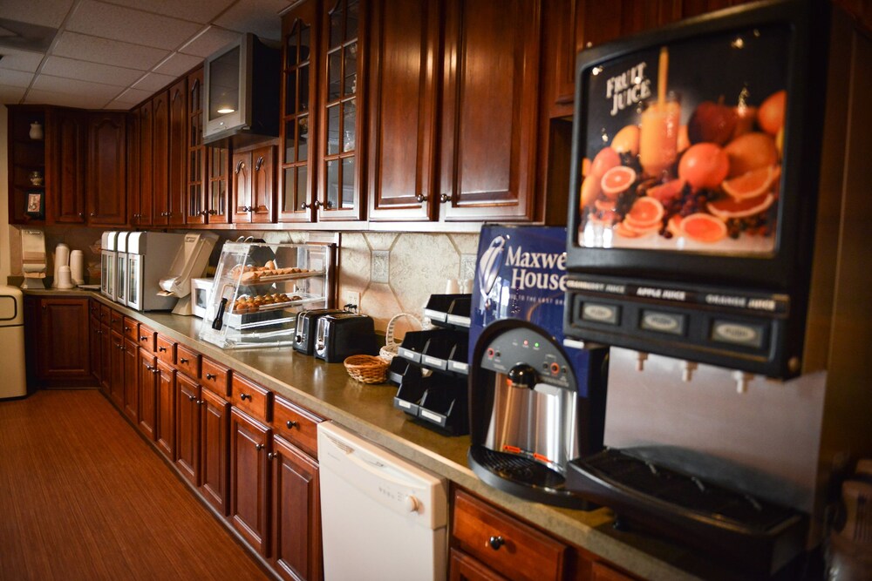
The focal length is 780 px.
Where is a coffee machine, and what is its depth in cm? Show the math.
Pixel: (528, 370)
Endpoints: (515, 226), (541, 501)
Apparent span = √((541 - 515)² + (501 - 226)²) = 276 px
Actual span ≈ 67.5 cm
Distance from the camera = focal length × actual span / apparent span = 780 × 67.5 / 276 = 190.8 cm
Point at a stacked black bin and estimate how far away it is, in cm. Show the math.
Pixel: (437, 368)
Endpoints: (430, 427), (444, 294)
Apparent span = √((444 - 430)² + (427 - 294)²) = 134 px
Actual span ≈ 39.7 cm
Distance from the camera = focal length × actual span / apparent span = 780 × 39.7 / 134 = 231.1 cm
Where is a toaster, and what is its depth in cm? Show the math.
Pixel: (344, 336)
Endpoints: (315, 341), (374, 332)
Apparent span = √((374 - 315)² + (341 - 332)²) = 60 px
Actual span ≈ 24.7 cm
Distance from the camera = focal length × actual span / apparent span = 780 × 24.7 / 60 = 321.1 cm
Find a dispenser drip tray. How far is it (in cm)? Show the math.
Pixel: (523, 477)
Endpoints: (468, 455), (593, 507)
Apparent span = √((593 - 468)² + (507 - 455)²) = 135 px
Actual span ≈ 32.6 cm
Distance from the camera = focal length × actual span / apparent span = 780 × 32.6 / 135 = 188.4 cm
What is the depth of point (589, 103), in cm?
160.3
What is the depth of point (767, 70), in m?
1.354
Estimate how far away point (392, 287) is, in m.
3.377
